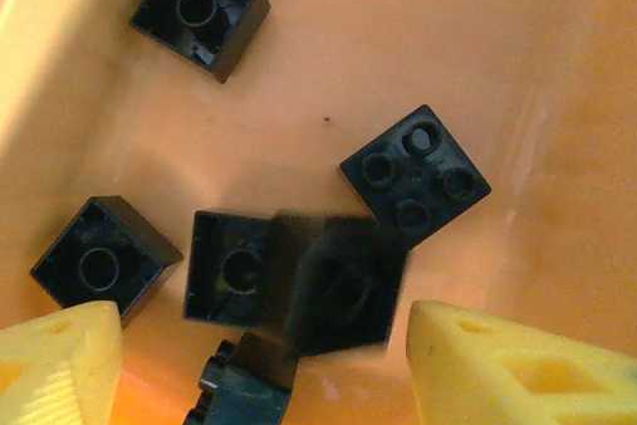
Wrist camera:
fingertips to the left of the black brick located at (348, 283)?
Yes

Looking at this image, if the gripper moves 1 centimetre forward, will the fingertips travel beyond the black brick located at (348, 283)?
No

